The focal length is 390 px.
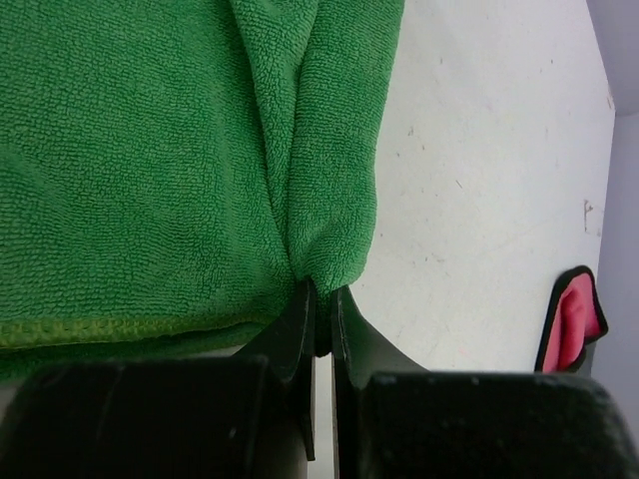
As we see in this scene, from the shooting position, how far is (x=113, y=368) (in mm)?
34

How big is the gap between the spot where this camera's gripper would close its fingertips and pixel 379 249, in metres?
0.074

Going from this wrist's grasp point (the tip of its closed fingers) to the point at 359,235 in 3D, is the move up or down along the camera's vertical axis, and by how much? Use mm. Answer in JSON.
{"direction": "up", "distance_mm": 22}

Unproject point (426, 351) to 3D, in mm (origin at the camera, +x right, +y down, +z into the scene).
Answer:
(62, 67, 246)

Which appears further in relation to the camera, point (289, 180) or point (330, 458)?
point (330, 458)

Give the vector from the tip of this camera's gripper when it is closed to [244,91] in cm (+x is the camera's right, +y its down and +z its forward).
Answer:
(-3.1, -7.7, 0.1)

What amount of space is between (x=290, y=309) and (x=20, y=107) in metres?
0.090

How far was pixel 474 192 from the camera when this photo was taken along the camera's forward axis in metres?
0.293

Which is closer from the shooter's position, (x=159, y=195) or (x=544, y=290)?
(x=159, y=195)

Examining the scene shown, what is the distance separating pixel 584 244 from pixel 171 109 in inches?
21.20

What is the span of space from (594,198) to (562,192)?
148 millimetres

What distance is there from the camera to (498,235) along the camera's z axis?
0.322 m

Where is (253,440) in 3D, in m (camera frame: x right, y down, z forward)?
(-0.007, 0.018, 0.036)

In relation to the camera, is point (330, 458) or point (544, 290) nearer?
point (330, 458)

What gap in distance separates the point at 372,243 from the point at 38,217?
0.149m

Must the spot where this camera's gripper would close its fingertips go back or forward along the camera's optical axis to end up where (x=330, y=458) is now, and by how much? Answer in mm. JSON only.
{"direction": "forward", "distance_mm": 37}

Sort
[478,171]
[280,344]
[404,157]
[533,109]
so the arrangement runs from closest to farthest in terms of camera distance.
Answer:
[280,344] < [404,157] < [478,171] < [533,109]

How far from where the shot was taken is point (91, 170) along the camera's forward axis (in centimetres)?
11.2

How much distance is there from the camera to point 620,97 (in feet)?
2.129

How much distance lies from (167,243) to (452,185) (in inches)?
8.09

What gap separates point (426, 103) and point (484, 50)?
0.355ft

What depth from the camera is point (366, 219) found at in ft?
0.495

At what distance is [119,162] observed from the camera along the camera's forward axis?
11.7cm

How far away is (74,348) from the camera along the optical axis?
0.108 metres

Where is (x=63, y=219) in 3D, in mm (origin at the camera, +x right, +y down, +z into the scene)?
(-71, -7, 105)

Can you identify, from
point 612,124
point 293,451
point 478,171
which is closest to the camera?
point 293,451

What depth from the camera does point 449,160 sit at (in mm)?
268
